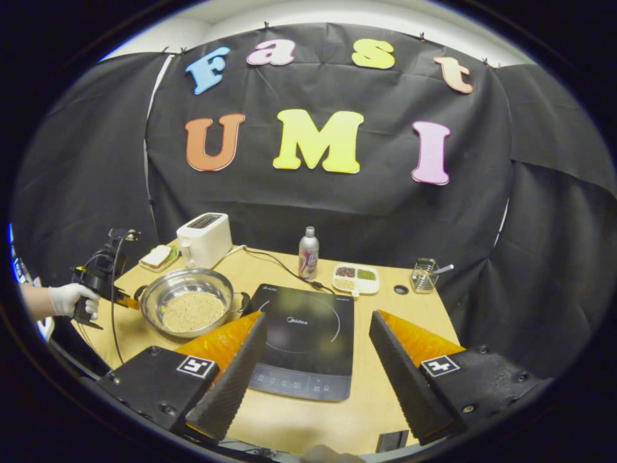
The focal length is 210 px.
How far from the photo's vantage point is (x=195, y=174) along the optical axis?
88.8cm

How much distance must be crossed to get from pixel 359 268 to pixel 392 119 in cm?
69.1

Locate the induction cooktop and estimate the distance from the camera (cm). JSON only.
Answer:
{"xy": [302, 341], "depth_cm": 37.9}

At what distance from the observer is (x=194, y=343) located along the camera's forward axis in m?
0.09

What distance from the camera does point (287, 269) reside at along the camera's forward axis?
75.5 cm

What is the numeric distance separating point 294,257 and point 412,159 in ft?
2.18

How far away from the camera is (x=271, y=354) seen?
1.098 feet

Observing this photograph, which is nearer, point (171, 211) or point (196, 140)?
point (196, 140)

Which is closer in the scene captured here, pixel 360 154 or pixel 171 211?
pixel 360 154

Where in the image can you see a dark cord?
(289, 272)

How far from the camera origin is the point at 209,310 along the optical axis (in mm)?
459

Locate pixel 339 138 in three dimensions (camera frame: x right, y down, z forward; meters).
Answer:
(0.122, -0.425, 0.758)

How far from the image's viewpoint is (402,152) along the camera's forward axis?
0.72m

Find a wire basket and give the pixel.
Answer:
(425, 275)

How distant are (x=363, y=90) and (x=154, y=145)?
1.13m

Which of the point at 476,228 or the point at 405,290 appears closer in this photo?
the point at 405,290

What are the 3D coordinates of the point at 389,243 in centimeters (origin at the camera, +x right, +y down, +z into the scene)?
(35.0, 5.7, 85.1)

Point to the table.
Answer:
(313, 420)

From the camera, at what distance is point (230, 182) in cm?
87.5

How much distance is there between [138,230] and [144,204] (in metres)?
0.17

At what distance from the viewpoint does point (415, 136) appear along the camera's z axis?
68.2cm
